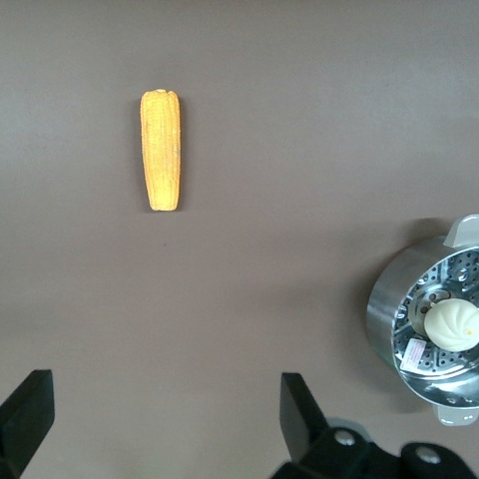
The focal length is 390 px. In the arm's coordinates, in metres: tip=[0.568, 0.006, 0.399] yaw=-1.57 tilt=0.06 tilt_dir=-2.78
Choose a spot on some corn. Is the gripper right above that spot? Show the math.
Corn: at (159, 104)
Spot straight below the gripper: (180, 235)
Gap right in the image ~ -0.023 m
Gap up in the image ~ 0.173 m
Image right, in the arm's axes = (cos(yaw), sin(yaw)) = (cos(-1.57), sin(-1.57)) = (0.001, -1.000)
Image up, in the arm's axes = (-sin(yaw), cos(yaw)) = (1.000, 0.001)
Move = gap right * image right + gap up * image up = -0.023 * (0.001, -1.000) + 0.173 * (1.000, 0.001) = (0.173, 0.023) m
Goal = tip + move = (0.568, 0.006) + (0.173, 0.023) = (0.741, 0.029) m
Length of the move = sqrt(0.173**2 + 0.023**2) = 0.175 m
Lined up (within 0.02 m)? 0.175 >= 0.02, so no
